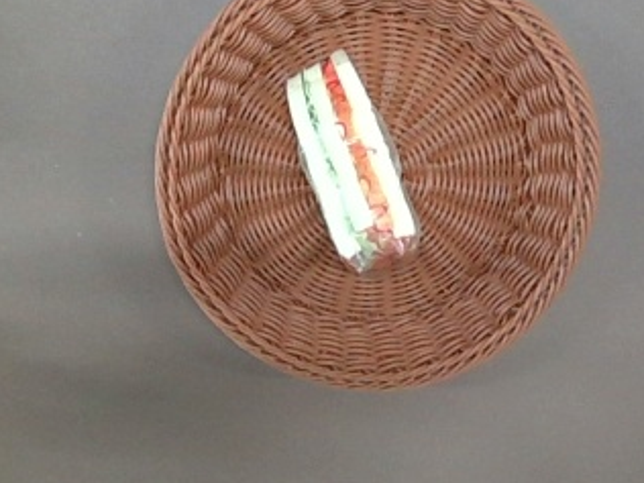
(1) Can you tell whether the sandwich is broader than 10 centimetres?
Solution: nope
(2) I want to know how far the sandwich is from the camera.
Solution: 47.7 centimetres
(3) depth from camera for the round reddish-brown wicker basket
Solution: 56.6 centimetres
